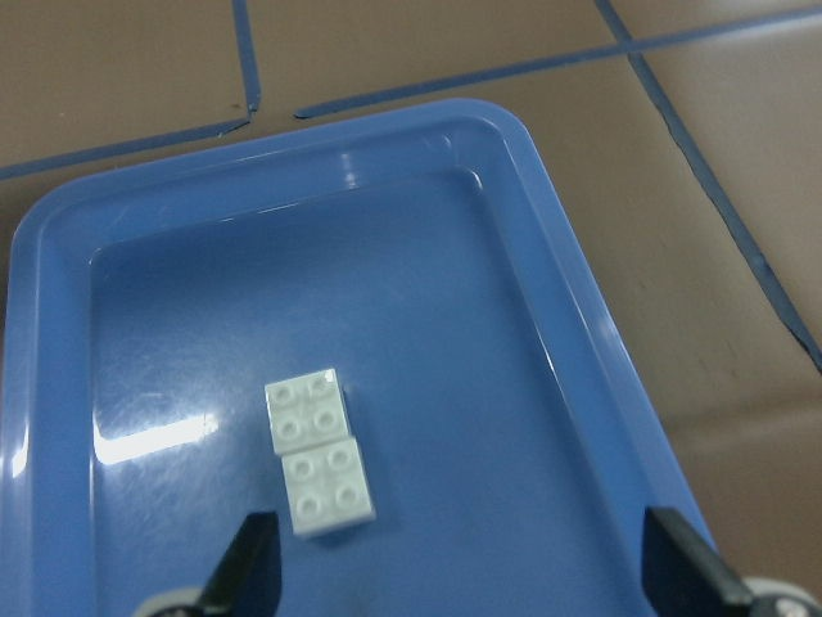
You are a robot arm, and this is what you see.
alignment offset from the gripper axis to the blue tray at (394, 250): 0.02 m left, then 0.07 m up.
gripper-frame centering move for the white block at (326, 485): 0.05 m left, then 0.03 m down.
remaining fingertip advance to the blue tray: 0.18 m.
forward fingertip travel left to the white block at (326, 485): 0.09 m.
